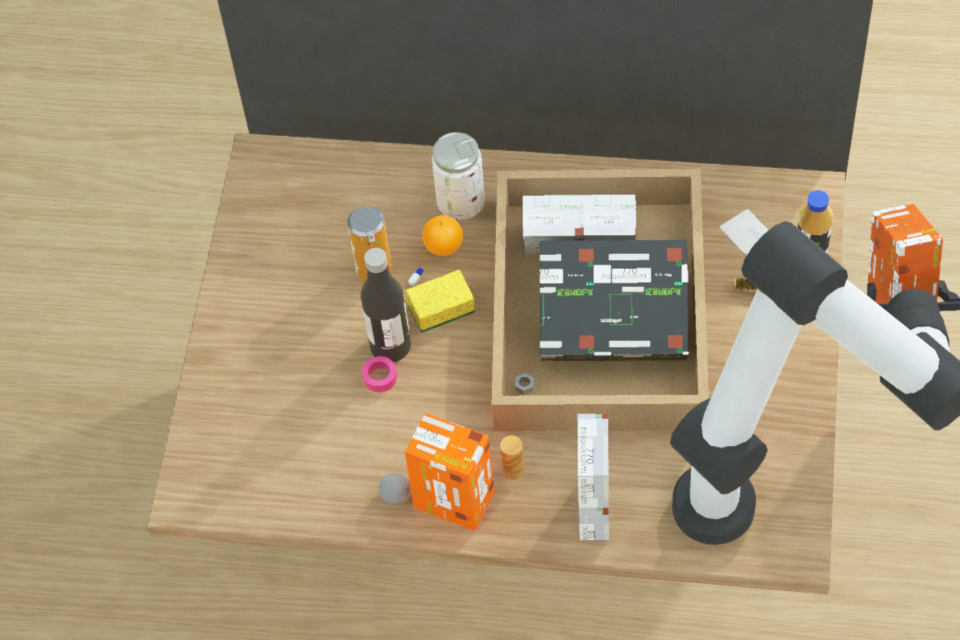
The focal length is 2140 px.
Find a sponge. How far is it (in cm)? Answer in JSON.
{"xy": [440, 301], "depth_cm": 311.0}
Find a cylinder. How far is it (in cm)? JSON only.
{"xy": [512, 457], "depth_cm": 293.9}
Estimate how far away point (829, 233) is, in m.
3.10
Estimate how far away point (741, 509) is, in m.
2.91
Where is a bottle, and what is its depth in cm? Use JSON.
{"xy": [817, 219], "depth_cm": 306.4}
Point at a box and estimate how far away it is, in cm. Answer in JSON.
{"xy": [593, 476], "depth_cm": 278.0}
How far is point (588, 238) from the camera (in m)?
3.10
